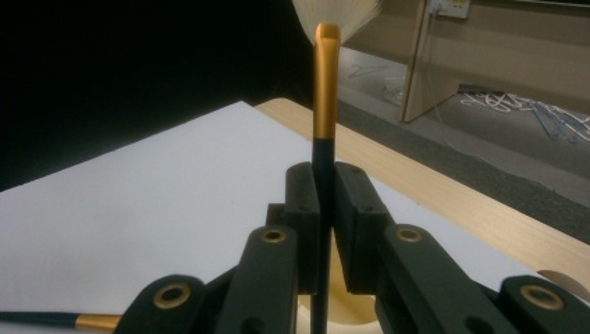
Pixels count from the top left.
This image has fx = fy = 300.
From where the picture was taken, the surface at (565, 41) is about 110 cm away.
Seen from the camera, of the surface at (260, 127) and the surface at (50, 297) the further one is the surface at (260, 127).
From the lens, the surface at (526, 53) is about 120 cm away.
The scene depth at the surface at (497, 139) is 159 cm.
The distance between the camera and the surface at (479, 181) comes out to 136 cm.
The distance between the camera and the surface at (149, 42) comes out to 107 cm.
